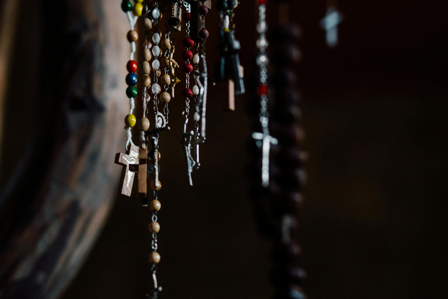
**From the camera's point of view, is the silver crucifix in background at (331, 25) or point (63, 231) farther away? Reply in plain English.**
Point (63, 231), by depth.

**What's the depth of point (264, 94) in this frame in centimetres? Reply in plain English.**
51.8 centimeters, roughly.

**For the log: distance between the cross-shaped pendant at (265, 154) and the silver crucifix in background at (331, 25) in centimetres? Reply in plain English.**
The distance is about 12.5 centimeters.

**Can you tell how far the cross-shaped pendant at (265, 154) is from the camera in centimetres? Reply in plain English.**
Around 49.7 centimeters.

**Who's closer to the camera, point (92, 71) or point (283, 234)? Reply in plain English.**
Point (283, 234) is closer.

